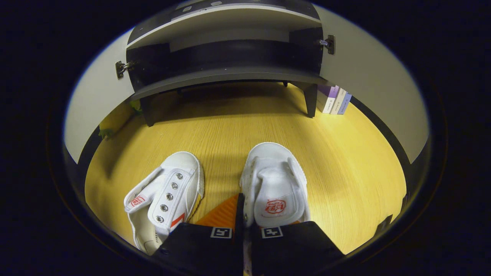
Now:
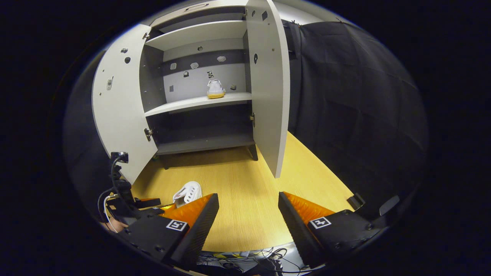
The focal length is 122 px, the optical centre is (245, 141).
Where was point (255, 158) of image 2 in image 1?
[310, 114]
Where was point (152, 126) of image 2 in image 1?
[133, 59]
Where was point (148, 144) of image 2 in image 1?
[117, 83]
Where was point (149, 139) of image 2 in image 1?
[121, 76]
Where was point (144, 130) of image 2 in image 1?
[115, 64]
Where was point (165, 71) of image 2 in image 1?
out of view
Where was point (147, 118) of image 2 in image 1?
[129, 51]
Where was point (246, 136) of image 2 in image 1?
[301, 70]
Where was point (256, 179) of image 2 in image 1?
[320, 153]
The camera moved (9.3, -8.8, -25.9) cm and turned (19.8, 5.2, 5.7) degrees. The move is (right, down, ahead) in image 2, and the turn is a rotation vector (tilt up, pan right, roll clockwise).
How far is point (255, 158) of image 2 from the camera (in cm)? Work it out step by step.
Same point in image 1: (310, 114)
Lens distortion: too large to triangulate
Estimated depth ≈ 56.9 cm
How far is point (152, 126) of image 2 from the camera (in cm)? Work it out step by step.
Same point in image 1: (133, 59)
Lens distortion: too large to triangulate
Estimated depth ≈ 43.0 cm
